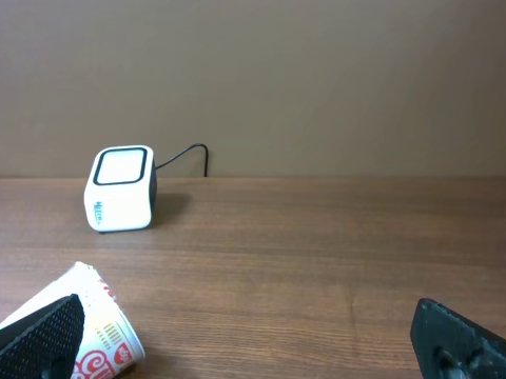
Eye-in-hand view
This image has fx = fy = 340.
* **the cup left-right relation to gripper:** left
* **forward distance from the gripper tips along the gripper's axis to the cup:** 10cm
